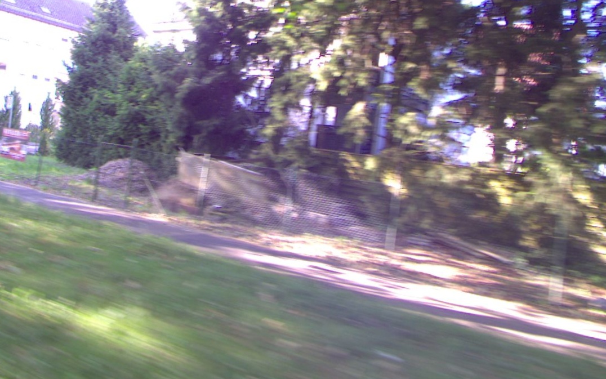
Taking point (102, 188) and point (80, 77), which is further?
point (80, 77)

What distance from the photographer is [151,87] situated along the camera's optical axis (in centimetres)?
1905

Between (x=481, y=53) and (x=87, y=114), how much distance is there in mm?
17033

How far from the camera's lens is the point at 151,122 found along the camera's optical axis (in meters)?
21.0

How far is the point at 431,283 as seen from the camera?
987 centimetres

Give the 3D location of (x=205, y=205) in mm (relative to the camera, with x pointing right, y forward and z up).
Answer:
(-2506, 14056, -391)

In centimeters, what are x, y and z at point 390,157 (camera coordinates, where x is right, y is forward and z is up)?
(228, 1500, 83)

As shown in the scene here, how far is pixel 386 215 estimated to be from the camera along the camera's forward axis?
47.9 feet

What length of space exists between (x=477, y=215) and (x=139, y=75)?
48.7ft

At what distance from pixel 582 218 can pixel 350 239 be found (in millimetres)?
4836

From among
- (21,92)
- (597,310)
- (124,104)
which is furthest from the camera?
(21,92)

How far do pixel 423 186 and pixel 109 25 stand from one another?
16971 mm

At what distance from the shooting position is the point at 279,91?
1605 centimetres

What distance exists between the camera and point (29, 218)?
7386 millimetres

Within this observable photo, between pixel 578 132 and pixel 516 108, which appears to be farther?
pixel 516 108

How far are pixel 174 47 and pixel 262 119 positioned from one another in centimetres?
586

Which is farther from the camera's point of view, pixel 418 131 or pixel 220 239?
pixel 418 131

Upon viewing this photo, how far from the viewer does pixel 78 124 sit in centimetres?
2418

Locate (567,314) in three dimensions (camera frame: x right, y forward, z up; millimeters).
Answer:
(4009, 9033, -1820)

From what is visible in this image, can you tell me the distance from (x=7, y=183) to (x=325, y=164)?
9.15m

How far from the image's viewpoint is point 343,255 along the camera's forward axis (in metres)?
11.1

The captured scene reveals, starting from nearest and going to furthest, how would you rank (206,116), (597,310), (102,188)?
(597,310) < (102,188) < (206,116)

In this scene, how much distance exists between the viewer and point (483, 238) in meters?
12.7
